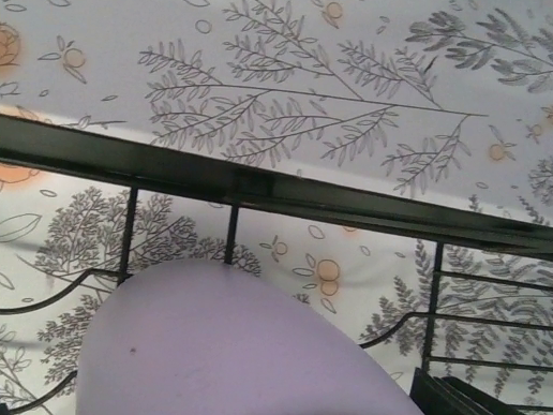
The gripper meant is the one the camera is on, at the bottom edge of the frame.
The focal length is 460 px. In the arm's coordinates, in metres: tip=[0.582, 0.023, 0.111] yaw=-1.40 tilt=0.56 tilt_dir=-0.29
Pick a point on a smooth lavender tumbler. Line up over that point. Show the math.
Smooth lavender tumbler: at (239, 404)
Spot straight below the gripper: (218, 407)
Offset right in the image: about -0.004 m
Offset up in the image: about 0.010 m
Image right, in the arm's axes = (cos(yaw), sin(yaw)) = (cos(-1.40), sin(-1.40)) = (0.170, -0.985)
Image up, in the arm's axes = (-sin(yaw), cos(yaw)) = (0.985, 0.170)
Move = offset right * image right + offset up * image up = -0.004 * (0.170, -0.985) + 0.010 * (0.985, 0.170) = (0.009, 0.006) m
New position = tip + move = (0.582, 0.023) + (0.009, 0.006) = (0.591, 0.029) m
Distance to move = sqrt(0.009^2 + 0.006^2) = 0.011 m
Lined up to begin with (within 0.02 m)? 0.011 < 0.02, so yes
